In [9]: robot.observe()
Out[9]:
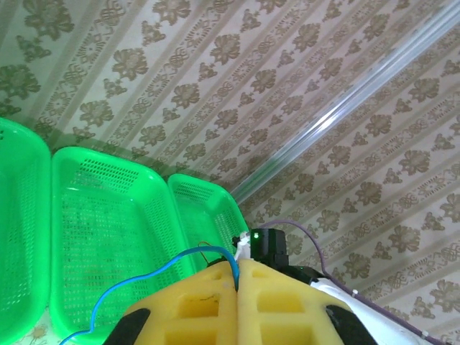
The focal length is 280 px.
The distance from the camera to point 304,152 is 91.3cm.
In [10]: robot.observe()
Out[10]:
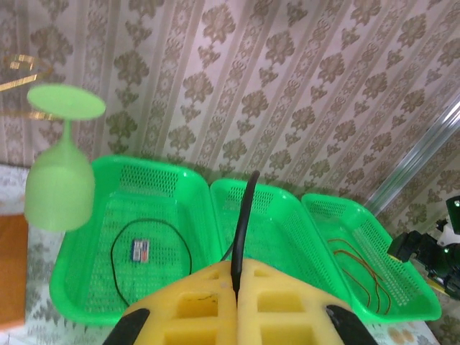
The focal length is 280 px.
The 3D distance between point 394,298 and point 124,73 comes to 85.2cm.
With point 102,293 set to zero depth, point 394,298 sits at 24.1cm.
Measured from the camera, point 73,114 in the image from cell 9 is 57.0cm away.
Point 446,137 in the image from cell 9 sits 66.9cm from the camera.
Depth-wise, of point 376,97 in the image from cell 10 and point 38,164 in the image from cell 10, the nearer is point 38,164 in the image from cell 10.
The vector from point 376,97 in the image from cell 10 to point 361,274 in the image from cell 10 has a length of 47.9cm.
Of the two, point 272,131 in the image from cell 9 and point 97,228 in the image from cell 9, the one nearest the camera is point 97,228 in the image from cell 9.
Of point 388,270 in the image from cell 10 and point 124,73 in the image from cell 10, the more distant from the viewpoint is point 388,270 in the image from cell 10.
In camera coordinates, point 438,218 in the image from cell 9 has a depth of 64.3cm.
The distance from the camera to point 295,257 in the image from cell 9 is 84.5cm.
